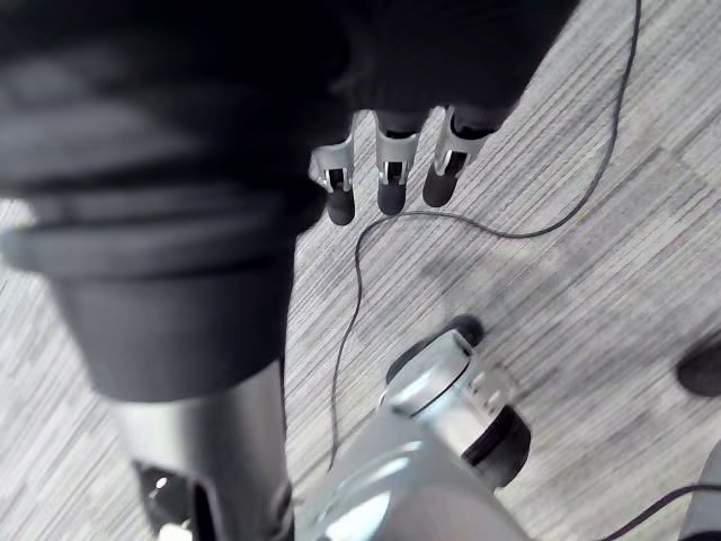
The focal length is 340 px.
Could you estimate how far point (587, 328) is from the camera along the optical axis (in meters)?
0.459

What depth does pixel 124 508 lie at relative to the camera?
86.8 centimetres

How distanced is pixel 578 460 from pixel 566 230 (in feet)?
1.056

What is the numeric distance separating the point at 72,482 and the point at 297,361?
0.881 meters

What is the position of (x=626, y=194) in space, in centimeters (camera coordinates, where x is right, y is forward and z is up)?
(35.5, 43.5, 11.3)

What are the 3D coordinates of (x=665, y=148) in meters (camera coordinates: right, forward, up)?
(0.392, 0.418, 0.167)

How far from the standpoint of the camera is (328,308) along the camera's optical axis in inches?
24.15

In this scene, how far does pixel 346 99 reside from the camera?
6.6 cm

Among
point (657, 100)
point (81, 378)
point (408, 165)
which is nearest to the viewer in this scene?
point (408, 165)

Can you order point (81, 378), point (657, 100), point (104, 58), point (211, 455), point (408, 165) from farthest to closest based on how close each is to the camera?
1. point (81, 378)
2. point (657, 100)
3. point (408, 165)
4. point (211, 455)
5. point (104, 58)

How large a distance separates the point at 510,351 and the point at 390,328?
7.19 inches

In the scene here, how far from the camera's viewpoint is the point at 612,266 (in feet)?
1.462

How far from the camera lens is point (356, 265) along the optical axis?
1.930 feet

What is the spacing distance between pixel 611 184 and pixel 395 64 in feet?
1.664

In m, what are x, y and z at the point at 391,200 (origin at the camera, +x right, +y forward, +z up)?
(0.023, 0.190, 0.046)

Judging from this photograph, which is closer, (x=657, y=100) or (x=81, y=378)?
(x=657, y=100)

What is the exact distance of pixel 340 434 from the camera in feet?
2.000

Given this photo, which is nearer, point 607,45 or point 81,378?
point 607,45

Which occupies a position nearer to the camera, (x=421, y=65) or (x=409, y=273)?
(x=421, y=65)

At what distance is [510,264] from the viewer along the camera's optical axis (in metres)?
0.490

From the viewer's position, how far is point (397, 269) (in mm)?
559

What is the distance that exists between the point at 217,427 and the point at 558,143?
55.0 centimetres

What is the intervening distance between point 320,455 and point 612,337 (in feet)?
1.657
